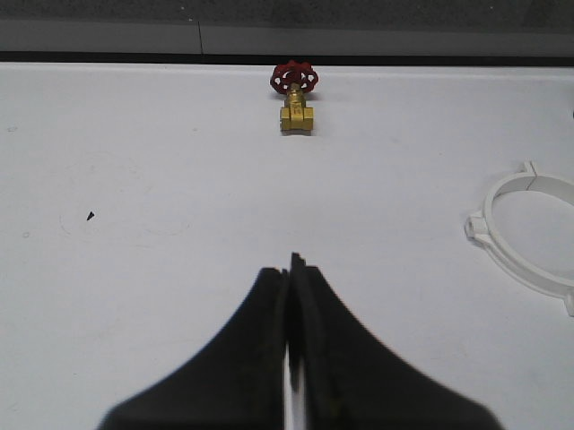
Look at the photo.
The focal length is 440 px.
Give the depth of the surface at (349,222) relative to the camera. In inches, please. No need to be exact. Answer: 16 in
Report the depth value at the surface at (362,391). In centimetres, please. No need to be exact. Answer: 6 cm
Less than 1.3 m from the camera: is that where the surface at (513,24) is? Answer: yes
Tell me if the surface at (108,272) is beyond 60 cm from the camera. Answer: no
